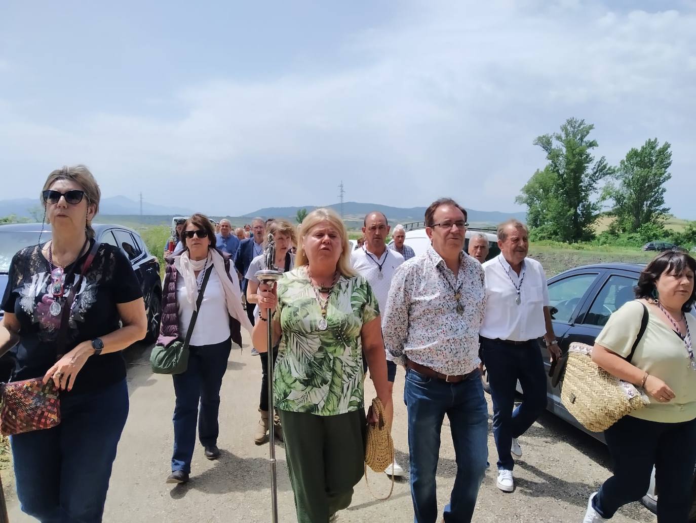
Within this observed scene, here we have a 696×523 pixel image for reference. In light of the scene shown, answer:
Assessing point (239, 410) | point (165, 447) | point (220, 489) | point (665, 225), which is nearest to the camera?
point (220, 489)

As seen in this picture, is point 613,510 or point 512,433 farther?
point 512,433

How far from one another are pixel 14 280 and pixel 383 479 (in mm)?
2918

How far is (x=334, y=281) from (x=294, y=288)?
0.72 feet

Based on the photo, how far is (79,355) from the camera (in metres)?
2.04

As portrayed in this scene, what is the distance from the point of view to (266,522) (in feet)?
10.0

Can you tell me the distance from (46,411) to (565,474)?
12.2 ft

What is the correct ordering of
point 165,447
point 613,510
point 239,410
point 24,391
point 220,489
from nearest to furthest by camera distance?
point 24,391, point 613,510, point 220,489, point 165,447, point 239,410

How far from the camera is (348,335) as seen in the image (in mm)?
2322

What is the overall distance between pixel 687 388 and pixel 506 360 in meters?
1.18

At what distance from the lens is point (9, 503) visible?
3.29 meters

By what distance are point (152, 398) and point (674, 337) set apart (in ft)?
16.3

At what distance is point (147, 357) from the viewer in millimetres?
6719

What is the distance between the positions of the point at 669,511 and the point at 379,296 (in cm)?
250

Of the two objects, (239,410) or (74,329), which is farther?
(239,410)

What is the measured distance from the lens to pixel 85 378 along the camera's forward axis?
2.15 meters

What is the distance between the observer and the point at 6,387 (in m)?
2.04

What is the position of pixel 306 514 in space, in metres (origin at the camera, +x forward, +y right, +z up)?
(2.36, -0.22, -1.30)

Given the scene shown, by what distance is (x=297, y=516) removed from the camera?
2469mm

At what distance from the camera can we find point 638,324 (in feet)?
8.39

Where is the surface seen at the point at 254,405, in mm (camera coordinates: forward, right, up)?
(5129, -1055, -1609)

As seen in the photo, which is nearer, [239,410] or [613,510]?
[613,510]

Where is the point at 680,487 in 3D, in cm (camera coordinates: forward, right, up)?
(252, 183, -124)
